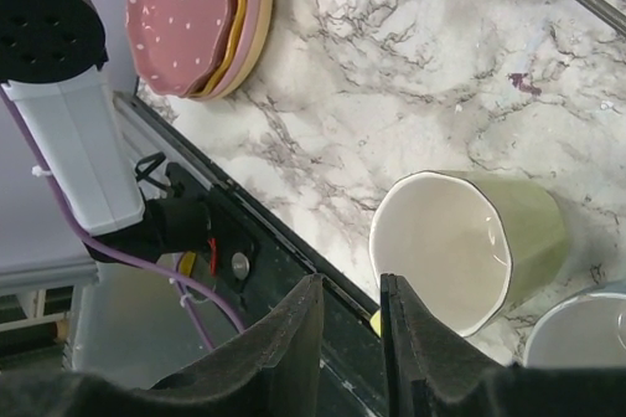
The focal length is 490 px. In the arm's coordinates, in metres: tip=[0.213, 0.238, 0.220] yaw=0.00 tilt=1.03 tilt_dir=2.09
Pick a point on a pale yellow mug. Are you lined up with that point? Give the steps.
Pale yellow mug: pixel (469, 243)
Spot straight below the gripper: (554, 245)
Offset right in the image ≈ -0.073 m
Offset up in the image ≈ -0.003 m
Image right, in the arm's axes = (cos(yaw), sin(yaw)) = (cos(0.00), sin(0.00)) = (1.000, 0.000)
Image up, in the arm's axes = (-sin(yaw), cos(yaw)) = (0.000, 1.000)
Move = offset right × image right + offset up × image up = -0.073 × (1.000, 0.000) + (-0.003) × (0.000, 1.000) = (-0.073, -0.003) m
New position = tip + move = (0.213, 0.238) + (-0.073, -0.003) = (0.140, 0.235) m
Distance to move = √((-0.073)² + (-0.003)²) = 0.073 m
Lined up (within 0.02 m)? 0.073 ≥ 0.02, so no
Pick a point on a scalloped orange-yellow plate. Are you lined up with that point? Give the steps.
Scalloped orange-yellow plate: pixel (255, 32)
Spot straight below the gripper: (554, 245)
Offset right in the image ≈ -0.274 m
Offset up in the image ≈ 0.188 m
Image right, in the arm's axes = (cos(yaw), sin(yaw)) = (cos(0.00), sin(0.00)) = (1.000, 0.000)
Image up, in the arm's axes = (-sin(yaw), cos(yaw)) = (0.000, 1.000)
Move = offset right × image right + offset up × image up = -0.274 × (1.000, 0.000) + 0.188 × (0.000, 1.000) = (-0.274, 0.188) m
New position = tip + move = (0.213, 0.238) + (-0.274, 0.188) = (-0.061, 0.426) m
Distance to move = √((-0.274)² + 0.188²) = 0.332 m
Lined up (within 0.02 m)? 0.332 ≥ 0.02, so no
